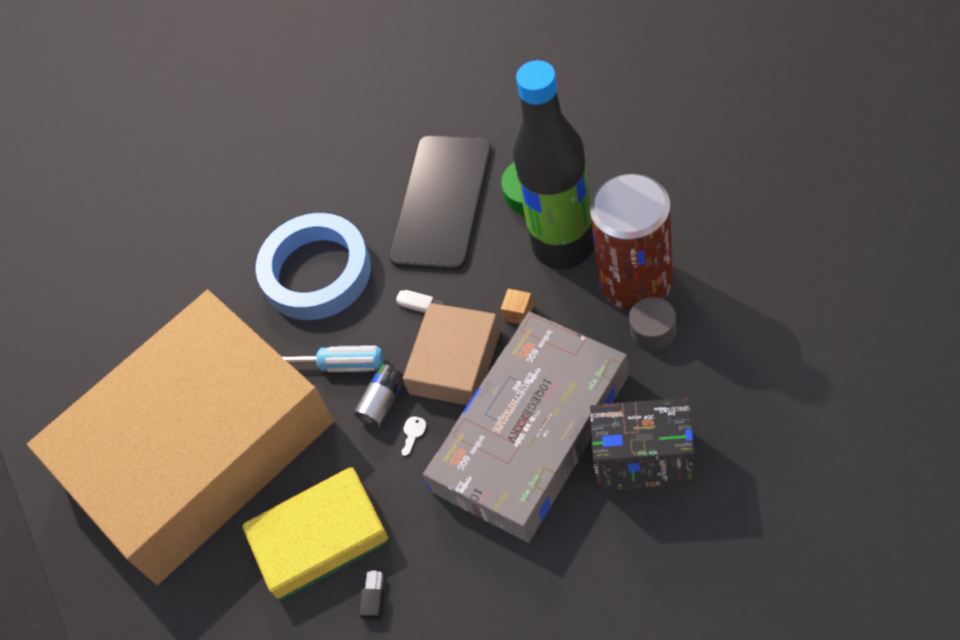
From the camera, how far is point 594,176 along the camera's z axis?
1.181m

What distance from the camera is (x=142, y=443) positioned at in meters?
1.028

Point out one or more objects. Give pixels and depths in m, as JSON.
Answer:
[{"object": "box", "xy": [526, 426], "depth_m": 1.013}, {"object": "phone", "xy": [441, 203], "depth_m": 1.182}]

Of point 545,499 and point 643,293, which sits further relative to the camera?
point 643,293

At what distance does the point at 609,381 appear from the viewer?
1.022 metres

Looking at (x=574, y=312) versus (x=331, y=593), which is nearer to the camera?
(x=331, y=593)

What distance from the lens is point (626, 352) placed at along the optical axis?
1077mm

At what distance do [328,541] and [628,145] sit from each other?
19.08 inches

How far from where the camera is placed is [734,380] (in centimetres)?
104.7

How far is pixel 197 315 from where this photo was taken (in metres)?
1.088

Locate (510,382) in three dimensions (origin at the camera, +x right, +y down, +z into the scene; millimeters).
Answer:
(26, 53, 1036)

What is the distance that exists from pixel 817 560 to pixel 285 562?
1.393 ft

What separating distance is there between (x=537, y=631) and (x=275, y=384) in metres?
0.300

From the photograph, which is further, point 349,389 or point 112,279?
point 112,279

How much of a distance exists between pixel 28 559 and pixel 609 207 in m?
1.460

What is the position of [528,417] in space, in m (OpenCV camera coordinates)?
(0.040, 0.081, 1.017)

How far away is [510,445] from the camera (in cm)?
100.6

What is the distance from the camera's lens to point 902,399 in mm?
1014
